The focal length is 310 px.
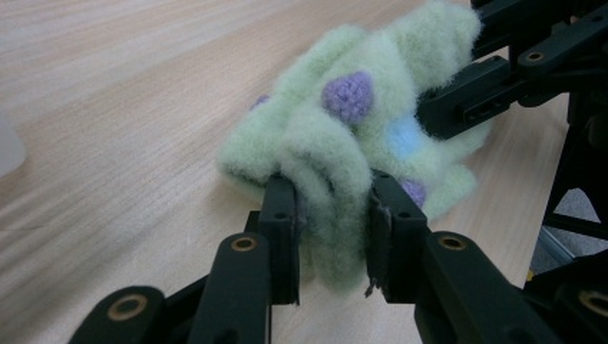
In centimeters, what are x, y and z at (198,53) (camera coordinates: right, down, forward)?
(-4.7, -5.3, 13.9)

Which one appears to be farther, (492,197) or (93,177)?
(492,197)

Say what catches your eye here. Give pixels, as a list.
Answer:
- cloth [359,136]

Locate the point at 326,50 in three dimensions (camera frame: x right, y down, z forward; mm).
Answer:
(8, -46, 117)

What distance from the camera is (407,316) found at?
0.124m

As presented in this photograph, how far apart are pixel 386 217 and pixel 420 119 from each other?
0.196ft

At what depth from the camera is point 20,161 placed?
0.092 m

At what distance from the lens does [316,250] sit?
0.093 m

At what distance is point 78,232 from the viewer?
94 mm

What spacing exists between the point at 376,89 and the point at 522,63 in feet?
0.194

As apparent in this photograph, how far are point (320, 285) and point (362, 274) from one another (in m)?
0.027

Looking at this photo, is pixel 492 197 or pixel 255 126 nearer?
pixel 255 126

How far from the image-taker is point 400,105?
0.105 metres

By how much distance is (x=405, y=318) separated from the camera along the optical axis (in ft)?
0.404

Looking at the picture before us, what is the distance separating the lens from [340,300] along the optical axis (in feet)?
0.382

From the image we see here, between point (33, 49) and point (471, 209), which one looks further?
point (471, 209)

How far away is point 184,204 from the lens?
110mm
